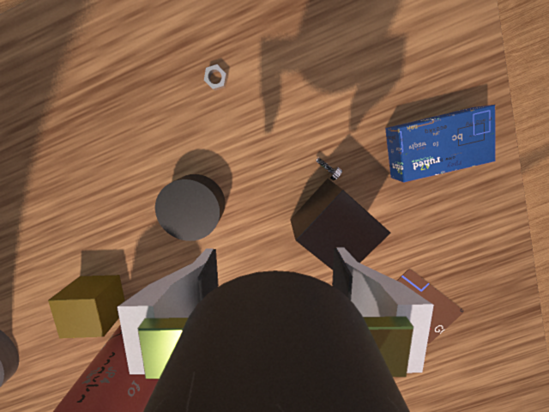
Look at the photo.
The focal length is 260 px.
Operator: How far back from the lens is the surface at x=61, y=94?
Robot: ~21.6 centimetres
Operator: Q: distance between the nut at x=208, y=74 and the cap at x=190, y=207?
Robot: ~10.8 centimetres
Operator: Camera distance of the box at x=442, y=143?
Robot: ~21.0 centimetres
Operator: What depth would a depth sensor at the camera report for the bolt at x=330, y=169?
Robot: ~23.0 centimetres
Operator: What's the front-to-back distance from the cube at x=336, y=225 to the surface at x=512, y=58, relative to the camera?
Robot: ~73.7 centimetres
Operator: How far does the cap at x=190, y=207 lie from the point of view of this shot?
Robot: ~21.4 centimetres
